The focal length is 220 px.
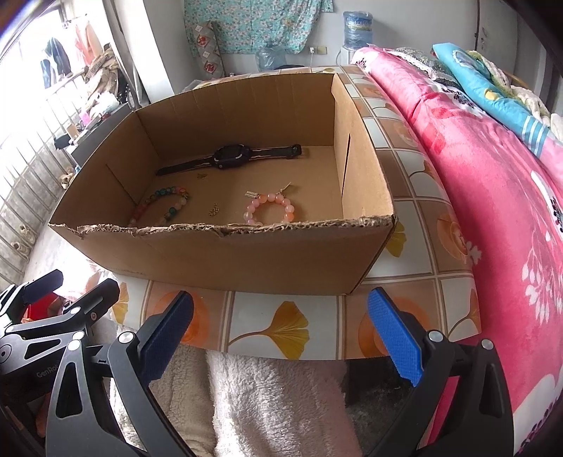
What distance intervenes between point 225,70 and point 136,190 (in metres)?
2.127

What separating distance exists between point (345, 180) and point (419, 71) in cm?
62.0

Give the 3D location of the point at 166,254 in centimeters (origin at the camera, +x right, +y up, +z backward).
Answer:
(-7.5, -1.5, -13.0)

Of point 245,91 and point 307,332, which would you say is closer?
point 307,332

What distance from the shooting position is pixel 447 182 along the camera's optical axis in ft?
0.851

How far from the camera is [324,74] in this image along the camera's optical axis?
204 mm

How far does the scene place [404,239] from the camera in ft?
0.652

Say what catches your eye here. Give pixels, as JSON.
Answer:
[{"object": "pink bead bracelet", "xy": [269, 209]}]

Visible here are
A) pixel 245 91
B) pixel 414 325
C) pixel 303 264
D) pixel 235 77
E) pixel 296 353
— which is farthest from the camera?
pixel 235 77

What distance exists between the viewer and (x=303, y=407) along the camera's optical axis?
165mm

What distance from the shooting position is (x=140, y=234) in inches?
4.23

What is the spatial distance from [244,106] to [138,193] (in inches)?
8.12

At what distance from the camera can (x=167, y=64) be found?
1.211 meters

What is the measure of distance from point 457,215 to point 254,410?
35.5cm

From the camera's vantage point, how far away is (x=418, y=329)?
6.8 cm

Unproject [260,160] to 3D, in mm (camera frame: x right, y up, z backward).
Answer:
(-26, 102, -293)

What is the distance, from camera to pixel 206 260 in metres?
0.130

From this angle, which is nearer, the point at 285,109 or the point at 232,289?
the point at 232,289
